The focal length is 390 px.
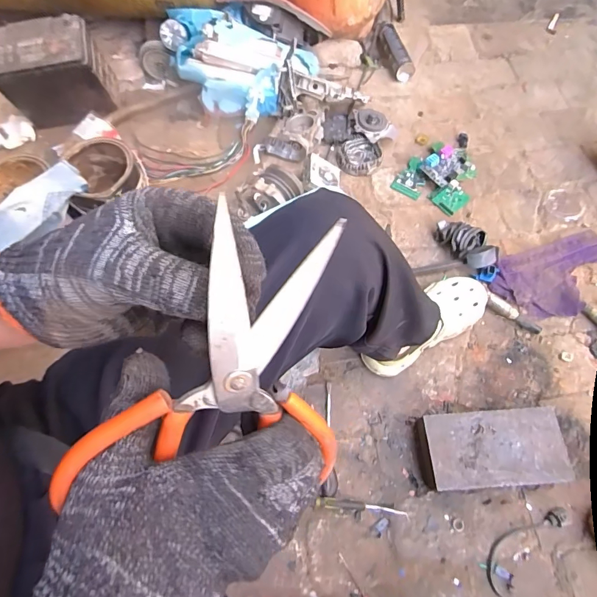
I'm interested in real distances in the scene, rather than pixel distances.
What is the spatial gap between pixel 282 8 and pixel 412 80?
0.375m

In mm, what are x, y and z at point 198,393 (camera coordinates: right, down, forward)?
(-46, 44, 181)

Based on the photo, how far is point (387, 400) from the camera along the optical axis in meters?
0.736

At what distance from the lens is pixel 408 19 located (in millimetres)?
1159

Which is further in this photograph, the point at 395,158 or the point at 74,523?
the point at 395,158

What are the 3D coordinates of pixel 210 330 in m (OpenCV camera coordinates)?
(-0.038, 0.014, 0.169)

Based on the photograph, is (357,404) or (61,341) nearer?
(61,341)

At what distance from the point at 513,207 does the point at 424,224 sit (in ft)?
0.662

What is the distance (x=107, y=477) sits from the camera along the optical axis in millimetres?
178

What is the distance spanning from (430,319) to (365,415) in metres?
0.225

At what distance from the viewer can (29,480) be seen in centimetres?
32.3

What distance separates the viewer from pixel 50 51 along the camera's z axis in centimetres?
88.2

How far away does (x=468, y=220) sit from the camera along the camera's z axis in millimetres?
880

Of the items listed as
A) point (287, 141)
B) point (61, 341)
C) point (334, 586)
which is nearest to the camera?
point (61, 341)

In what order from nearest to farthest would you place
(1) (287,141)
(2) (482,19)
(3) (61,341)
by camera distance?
(3) (61,341) → (1) (287,141) → (2) (482,19)

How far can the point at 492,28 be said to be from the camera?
1.131m

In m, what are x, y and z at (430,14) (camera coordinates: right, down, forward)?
(0.399, -0.857, 1.184)

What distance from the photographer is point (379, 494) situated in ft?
2.212

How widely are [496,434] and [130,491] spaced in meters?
0.636

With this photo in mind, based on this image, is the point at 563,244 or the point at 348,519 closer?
the point at 348,519

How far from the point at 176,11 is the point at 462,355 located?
106.0cm

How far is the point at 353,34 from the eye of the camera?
110.4 centimetres

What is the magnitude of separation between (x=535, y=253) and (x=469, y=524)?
54.6 centimetres
